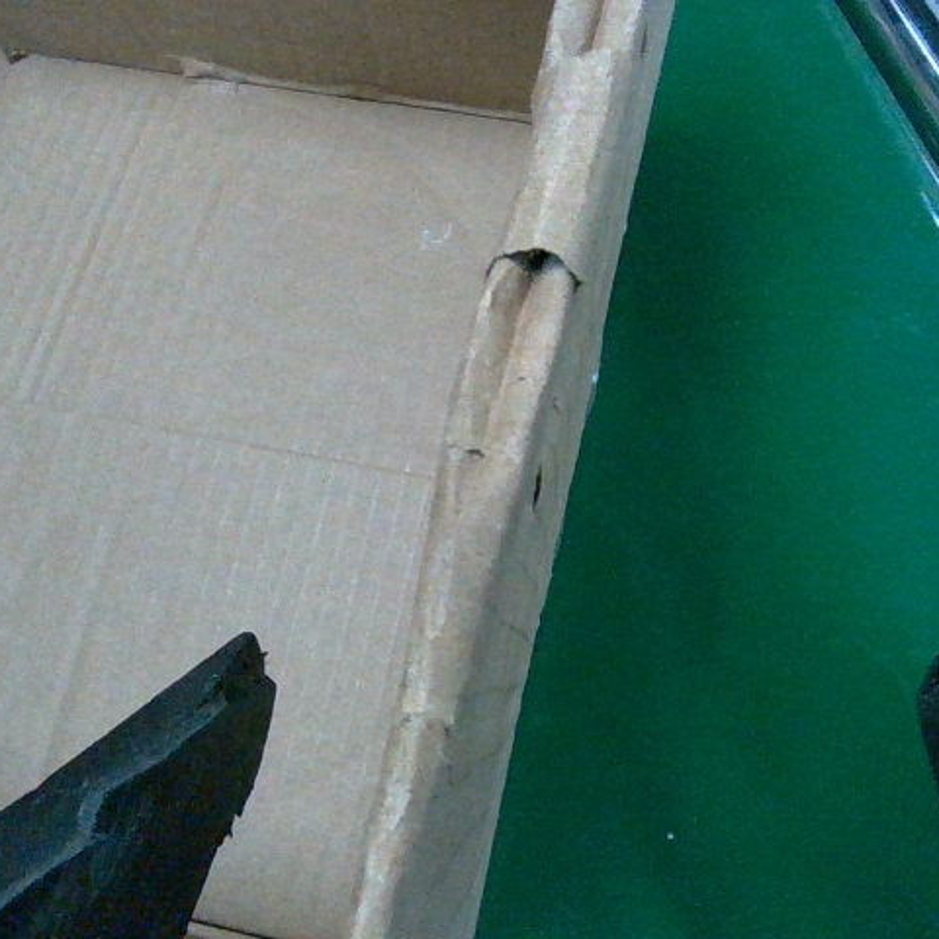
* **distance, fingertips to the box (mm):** 241
